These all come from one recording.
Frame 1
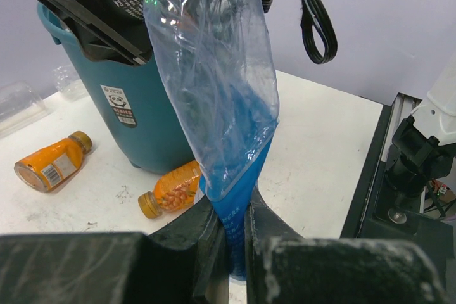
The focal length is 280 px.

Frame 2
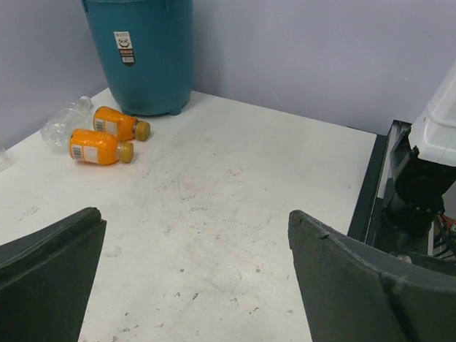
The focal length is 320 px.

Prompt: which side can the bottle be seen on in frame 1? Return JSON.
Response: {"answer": "left"}

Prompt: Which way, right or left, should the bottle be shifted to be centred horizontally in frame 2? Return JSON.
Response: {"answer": "right"}

